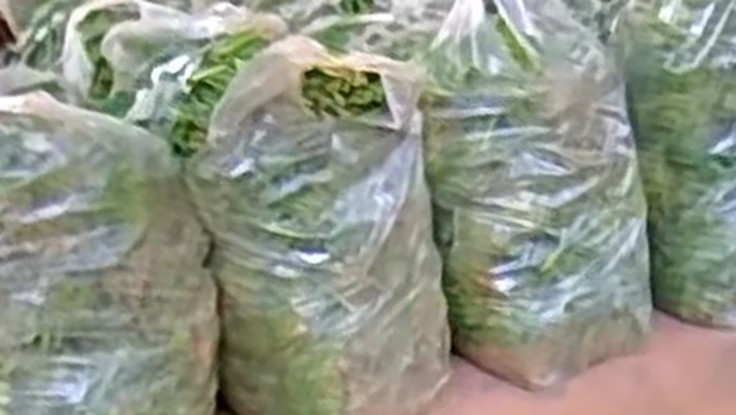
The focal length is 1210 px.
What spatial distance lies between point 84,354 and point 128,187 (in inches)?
7.60

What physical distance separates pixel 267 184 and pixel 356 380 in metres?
0.263

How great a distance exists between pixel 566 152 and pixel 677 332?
0.358m

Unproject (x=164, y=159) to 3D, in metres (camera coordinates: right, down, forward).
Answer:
(-0.229, -0.054, 1.418)

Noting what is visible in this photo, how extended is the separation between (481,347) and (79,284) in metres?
0.561

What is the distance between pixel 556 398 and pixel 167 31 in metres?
0.734

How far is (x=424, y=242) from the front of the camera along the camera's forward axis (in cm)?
154.0

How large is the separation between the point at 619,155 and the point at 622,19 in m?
0.196

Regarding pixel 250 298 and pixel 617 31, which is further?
pixel 617 31

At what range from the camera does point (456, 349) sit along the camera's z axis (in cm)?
167.3

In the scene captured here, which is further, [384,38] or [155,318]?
[384,38]

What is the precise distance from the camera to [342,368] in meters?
1.480

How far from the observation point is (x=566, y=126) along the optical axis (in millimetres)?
1609

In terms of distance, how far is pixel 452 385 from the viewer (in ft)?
5.484

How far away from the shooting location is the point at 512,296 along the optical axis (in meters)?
1.621

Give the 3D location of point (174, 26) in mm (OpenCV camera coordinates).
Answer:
(-264, -248, 1733)

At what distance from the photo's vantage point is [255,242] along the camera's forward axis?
1.449m

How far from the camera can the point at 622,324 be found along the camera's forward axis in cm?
166.9

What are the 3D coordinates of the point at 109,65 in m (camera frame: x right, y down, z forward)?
(-0.355, -0.195, 1.754)

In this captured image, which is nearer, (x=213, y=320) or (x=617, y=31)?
(x=213, y=320)

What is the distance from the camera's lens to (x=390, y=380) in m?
1.520
